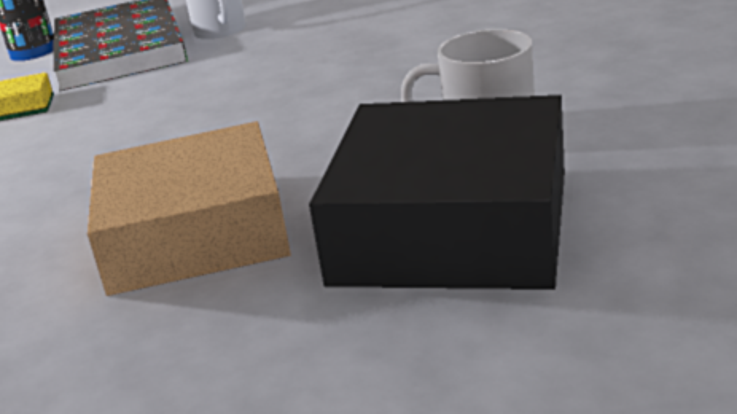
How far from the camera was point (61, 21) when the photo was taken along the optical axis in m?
1.36

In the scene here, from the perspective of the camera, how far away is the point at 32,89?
1122mm

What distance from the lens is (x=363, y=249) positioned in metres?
0.71

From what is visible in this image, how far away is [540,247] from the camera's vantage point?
0.69 m

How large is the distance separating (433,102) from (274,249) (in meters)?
0.18

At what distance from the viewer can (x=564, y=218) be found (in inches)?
30.79

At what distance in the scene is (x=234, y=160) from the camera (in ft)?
2.68

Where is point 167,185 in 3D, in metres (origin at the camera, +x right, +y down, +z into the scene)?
(-0.161, -0.017, 0.792)

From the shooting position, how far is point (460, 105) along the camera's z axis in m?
0.82

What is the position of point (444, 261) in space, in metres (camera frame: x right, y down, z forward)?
(0.054, 0.039, 0.707)

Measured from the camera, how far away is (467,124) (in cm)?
78.4

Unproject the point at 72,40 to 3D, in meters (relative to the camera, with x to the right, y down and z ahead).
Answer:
(-0.386, -0.217, 1.277)

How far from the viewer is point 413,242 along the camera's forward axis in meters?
0.70
